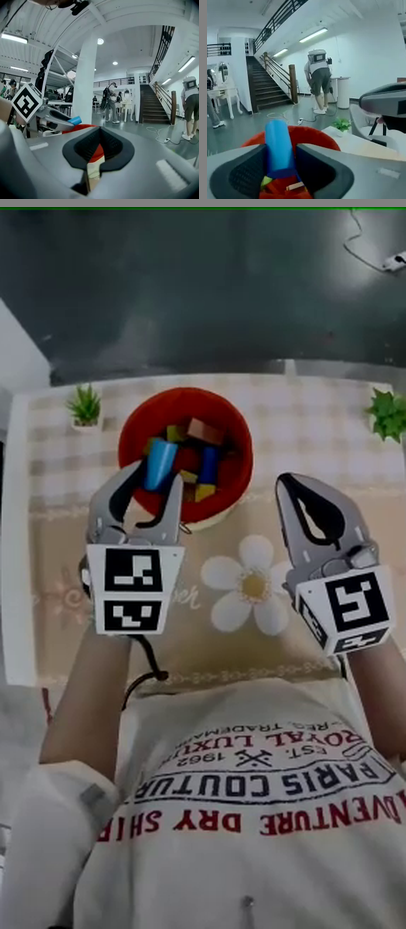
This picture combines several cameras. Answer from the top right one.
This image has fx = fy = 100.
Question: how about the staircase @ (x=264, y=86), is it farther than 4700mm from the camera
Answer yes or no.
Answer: No

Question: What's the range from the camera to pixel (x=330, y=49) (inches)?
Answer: 126.6in

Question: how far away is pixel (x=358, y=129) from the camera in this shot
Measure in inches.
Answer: 30.3in

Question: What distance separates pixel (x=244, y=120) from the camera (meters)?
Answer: 1.784m

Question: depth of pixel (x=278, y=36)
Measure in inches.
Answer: 123.9in

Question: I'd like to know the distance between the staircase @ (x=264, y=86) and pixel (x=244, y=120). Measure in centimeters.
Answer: 175.0cm

